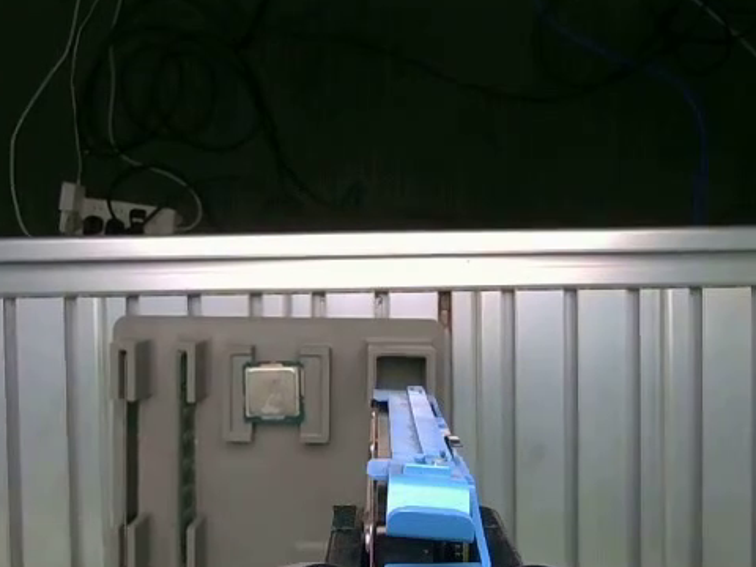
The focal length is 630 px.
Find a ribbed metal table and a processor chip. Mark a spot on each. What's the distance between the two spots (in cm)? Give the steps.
Ribbed metal table: pixel (667, 427), depth ≈ 39.6 cm
Processor chip: pixel (274, 391), depth ≈ 37.6 cm
Difference across the image ≈ 24.8 cm
Depth difference = 39.6 - 37.6 = 2.0 cm
Total distance = √(difference across the image² + depth difference²) = √(24.8² + 2.0²) = 24.9 cm
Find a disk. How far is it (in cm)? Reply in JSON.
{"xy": [419, 489], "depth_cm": 13.7}
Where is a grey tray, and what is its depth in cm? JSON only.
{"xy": [216, 506], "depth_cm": 39.0}
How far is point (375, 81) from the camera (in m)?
1.221
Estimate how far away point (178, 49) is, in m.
1.232
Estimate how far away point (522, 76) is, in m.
1.218
